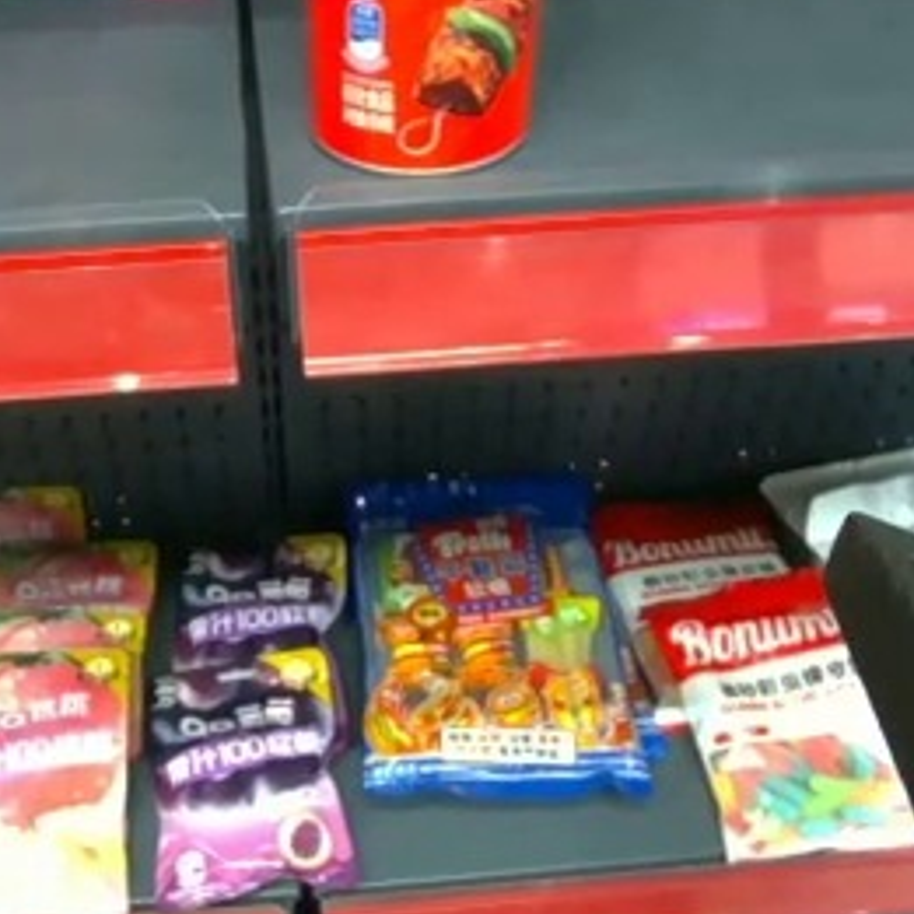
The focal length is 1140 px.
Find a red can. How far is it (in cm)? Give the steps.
Location: (421, 50)
Edge pixels: (313, 63), (534, 63)
Span in the image = 534 - 313 = 221 px
Real span ≈ 6.1 cm
Depth = focal length * real span / span in the image = 1140 * 6.1 / 221 = 31.5 cm
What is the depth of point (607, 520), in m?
0.791
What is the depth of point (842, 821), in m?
0.632
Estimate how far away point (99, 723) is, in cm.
65.4
